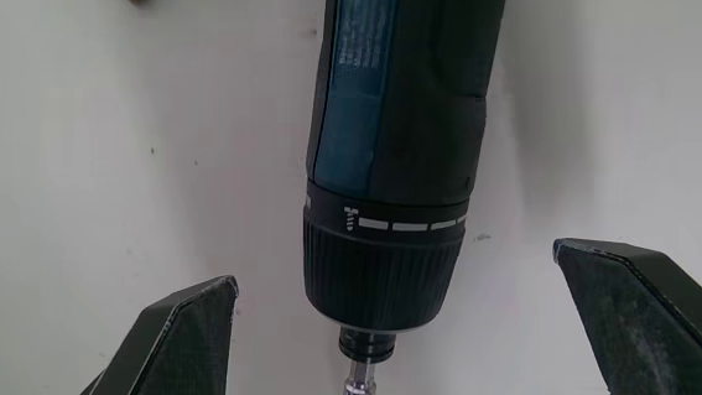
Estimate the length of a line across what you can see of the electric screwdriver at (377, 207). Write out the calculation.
Real size ≈ 3.8 cm
Edge pixels: (306, 199), (466, 217)
Apparent size = √((466 - 306)² + (217 - 199)²) = 161 px
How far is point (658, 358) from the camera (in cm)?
7.1
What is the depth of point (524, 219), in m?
0.13
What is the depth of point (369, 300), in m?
0.11
